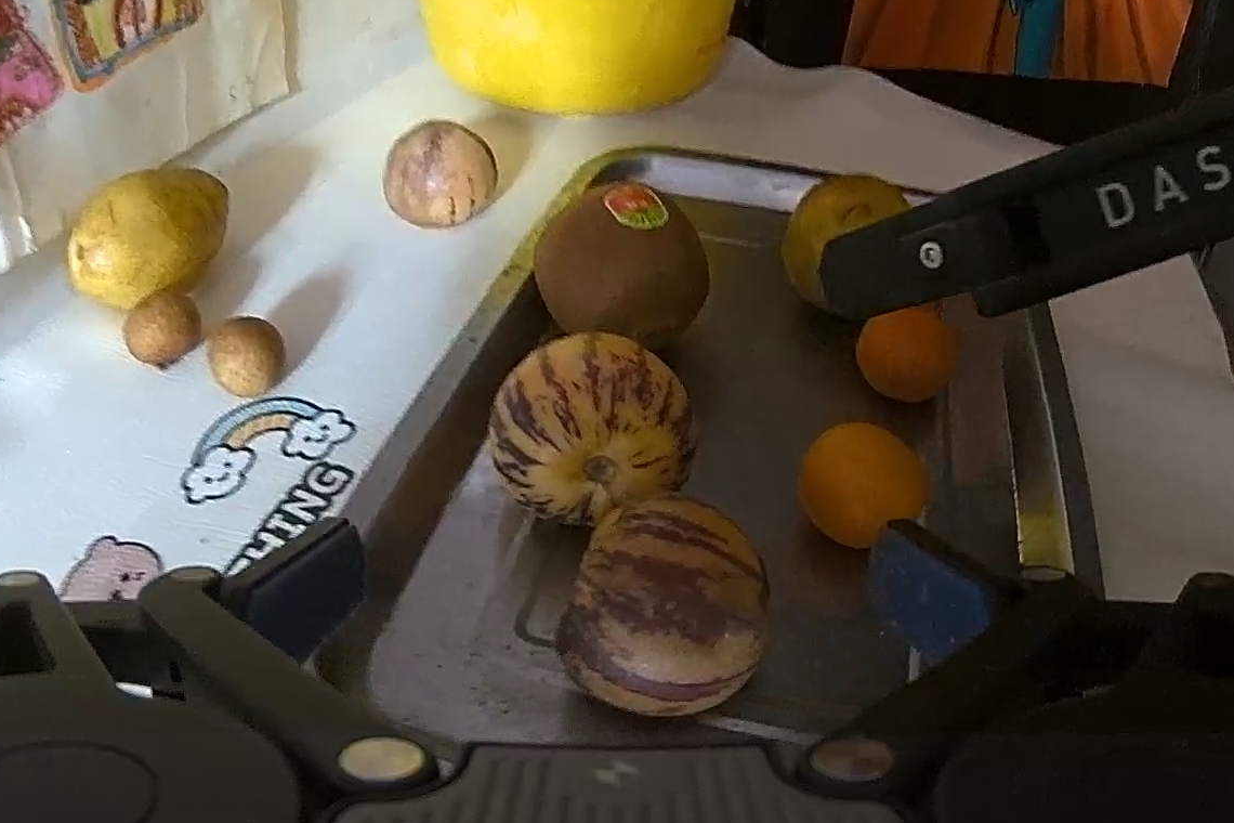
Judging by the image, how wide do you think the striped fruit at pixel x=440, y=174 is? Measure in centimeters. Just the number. 4.9
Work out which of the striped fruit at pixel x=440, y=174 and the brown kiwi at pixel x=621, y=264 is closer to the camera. brown kiwi
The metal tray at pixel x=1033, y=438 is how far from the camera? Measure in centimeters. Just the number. 23.9
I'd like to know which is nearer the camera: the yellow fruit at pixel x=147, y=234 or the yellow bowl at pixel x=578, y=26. yellow fruit
